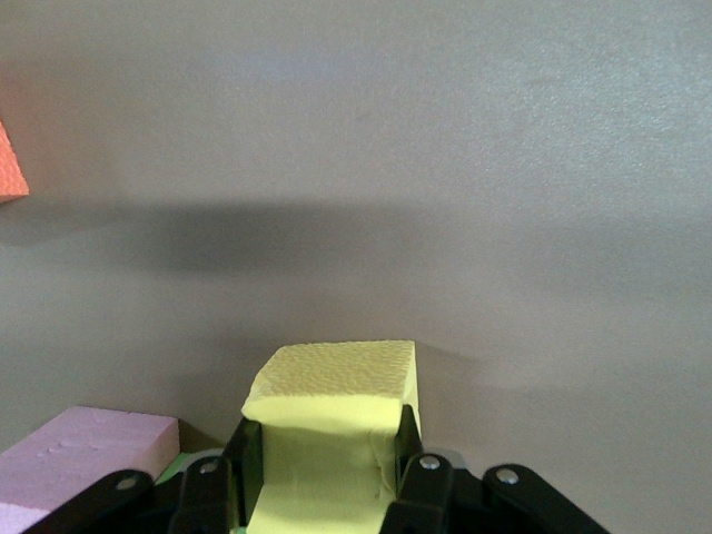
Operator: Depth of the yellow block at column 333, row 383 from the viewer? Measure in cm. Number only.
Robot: 14.3
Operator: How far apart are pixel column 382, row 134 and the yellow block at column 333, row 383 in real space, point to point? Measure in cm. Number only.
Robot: 9.7
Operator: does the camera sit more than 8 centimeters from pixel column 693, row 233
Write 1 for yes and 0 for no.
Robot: 1
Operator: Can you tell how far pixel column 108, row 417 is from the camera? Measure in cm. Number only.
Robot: 21.5
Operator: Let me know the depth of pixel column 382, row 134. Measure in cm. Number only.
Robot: 17.0
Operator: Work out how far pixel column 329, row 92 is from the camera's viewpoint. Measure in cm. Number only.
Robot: 17.0
